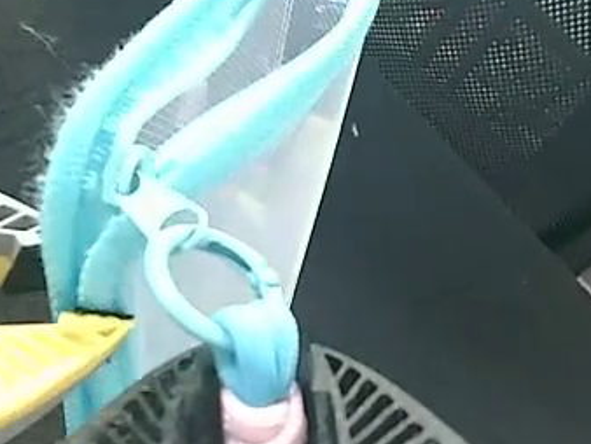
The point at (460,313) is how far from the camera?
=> Roughly 0.419 m from the viewpoint.
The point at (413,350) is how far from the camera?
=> Roughly 0.393 m from the viewpoint.
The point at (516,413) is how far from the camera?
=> Roughly 0.396 m from the viewpoint.
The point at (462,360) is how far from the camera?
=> Roughly 0.402 m from the viewpoint.
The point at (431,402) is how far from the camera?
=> Roughly 0.379 m from the viewpoint.
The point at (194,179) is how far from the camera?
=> Roughly 0.146 m from the viewpoint.
